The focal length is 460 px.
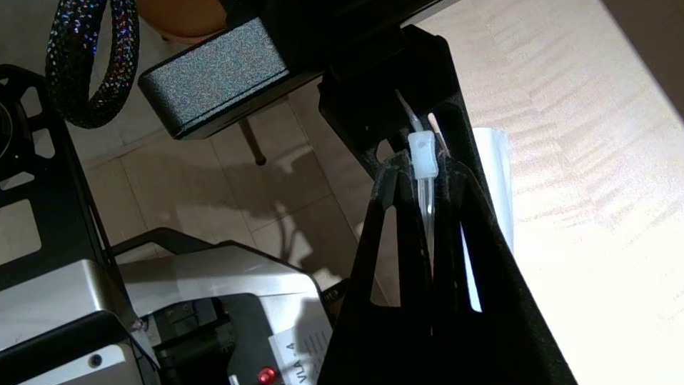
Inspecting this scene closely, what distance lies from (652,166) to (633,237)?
4.7cm

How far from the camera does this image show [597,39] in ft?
0.931

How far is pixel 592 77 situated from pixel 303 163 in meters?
0.839

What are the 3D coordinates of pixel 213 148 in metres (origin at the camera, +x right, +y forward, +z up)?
(-0.296, 1.110, 0.105)

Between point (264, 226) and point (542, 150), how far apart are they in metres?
0.841

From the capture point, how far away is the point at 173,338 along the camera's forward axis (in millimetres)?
793

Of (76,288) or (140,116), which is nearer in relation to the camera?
(76,288)

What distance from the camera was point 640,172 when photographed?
0.263 meters

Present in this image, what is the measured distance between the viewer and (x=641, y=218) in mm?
257

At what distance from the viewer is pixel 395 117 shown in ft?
0.436

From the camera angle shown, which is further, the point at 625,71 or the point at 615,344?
the point at 625,71

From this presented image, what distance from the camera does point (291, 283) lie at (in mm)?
763

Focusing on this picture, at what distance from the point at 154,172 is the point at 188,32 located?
0.532m

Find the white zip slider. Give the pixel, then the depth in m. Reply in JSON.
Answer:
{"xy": [422, 155], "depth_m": 0.108}

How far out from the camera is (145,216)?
3.555 ft

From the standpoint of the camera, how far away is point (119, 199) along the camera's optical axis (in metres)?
1.099

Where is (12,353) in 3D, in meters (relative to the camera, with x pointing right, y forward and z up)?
(-0.287, 0.433, -0.140)

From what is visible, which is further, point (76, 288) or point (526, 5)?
point (76, 288)
